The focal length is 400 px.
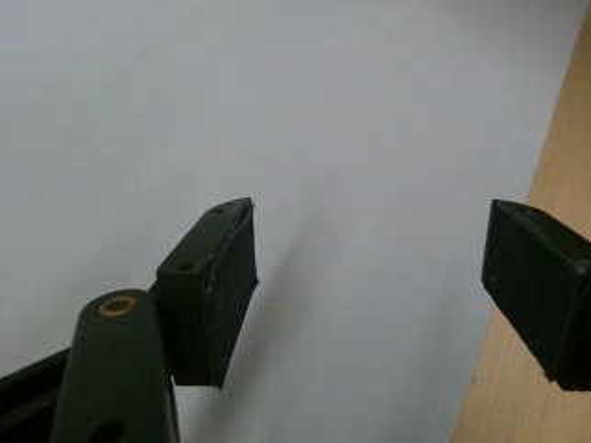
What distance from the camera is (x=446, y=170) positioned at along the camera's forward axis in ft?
0.60

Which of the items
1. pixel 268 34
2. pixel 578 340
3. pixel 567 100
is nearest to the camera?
pixel 578 340

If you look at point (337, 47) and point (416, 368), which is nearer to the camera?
point (416, 368)

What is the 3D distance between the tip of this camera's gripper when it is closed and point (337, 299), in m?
0.05

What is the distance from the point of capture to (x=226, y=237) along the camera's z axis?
0.09 m

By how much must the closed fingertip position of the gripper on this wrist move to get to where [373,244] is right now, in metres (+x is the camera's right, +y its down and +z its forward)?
(0.013, 0.008, 0.055)

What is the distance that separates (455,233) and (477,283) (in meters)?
0.02

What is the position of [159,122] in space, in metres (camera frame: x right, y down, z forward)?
(-0.055, -0.040, 0.168)

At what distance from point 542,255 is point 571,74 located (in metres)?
0.23

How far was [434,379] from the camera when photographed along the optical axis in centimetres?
15.1

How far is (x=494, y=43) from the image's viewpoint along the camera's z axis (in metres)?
0.21

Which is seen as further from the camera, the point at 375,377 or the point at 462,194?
the point at 462,194

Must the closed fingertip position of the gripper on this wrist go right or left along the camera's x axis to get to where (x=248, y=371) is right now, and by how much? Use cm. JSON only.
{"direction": "left", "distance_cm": 3.6}

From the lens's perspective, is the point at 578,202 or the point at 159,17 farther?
the point at 578,202

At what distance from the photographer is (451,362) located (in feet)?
0.51

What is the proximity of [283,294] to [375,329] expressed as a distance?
0.04 m

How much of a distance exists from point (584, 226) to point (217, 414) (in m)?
0.21

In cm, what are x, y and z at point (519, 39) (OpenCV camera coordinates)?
(13.0, -10.5, 22.0)

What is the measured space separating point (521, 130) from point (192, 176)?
0.16 metres

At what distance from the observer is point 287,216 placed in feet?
0.54

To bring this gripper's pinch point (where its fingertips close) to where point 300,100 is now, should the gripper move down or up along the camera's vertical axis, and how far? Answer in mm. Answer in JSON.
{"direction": "up", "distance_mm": 57}

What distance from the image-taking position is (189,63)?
7.06 inches

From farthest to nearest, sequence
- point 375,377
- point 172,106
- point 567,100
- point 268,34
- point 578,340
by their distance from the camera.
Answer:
point 567,100 → point 268,34 → point 172,106 → point 375,377 → point 578,340

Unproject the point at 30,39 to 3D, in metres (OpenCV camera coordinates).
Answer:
(-0.107, -0.074, 0.171)

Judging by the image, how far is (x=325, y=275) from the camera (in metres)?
0.16

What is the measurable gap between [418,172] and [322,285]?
70mm

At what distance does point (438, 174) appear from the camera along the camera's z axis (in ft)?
0.59
